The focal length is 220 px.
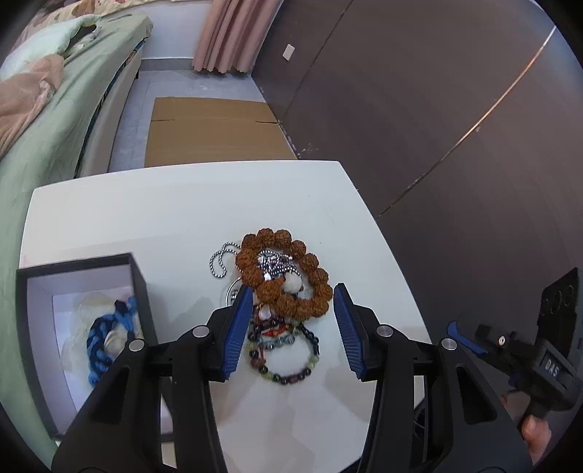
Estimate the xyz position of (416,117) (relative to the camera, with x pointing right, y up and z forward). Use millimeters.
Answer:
(370, 344, 523)

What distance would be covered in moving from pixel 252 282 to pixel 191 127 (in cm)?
100.0

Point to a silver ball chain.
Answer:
(218, 262)

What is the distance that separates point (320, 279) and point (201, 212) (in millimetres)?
133

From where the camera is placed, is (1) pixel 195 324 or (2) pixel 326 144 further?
(2) pixel 326 144

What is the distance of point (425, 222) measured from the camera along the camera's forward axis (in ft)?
1.86

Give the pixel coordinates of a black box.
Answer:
[140, 284]

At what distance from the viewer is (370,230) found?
29.5cm

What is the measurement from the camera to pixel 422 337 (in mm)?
236

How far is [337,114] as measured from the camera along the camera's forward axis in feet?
2.59

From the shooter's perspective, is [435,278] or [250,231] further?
[435,278]

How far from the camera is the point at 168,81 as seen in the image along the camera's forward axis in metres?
1.02

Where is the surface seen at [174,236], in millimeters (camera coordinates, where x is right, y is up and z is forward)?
(-108, -3, 187)

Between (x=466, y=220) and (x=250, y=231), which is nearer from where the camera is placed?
(x=250, y=231)

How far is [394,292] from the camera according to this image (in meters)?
0.26

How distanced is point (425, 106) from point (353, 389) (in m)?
0.69

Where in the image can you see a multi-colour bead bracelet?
(292,378)

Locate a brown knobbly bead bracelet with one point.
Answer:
(317, 277)

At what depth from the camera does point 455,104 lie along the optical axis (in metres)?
0.41

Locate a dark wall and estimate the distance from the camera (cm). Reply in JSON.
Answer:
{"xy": [437, 109], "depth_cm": 45.8}

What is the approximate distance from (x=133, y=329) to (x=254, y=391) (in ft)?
0.35

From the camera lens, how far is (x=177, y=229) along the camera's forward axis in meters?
0.19

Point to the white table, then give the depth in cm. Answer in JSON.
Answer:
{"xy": [146, 218], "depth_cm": 18.1}
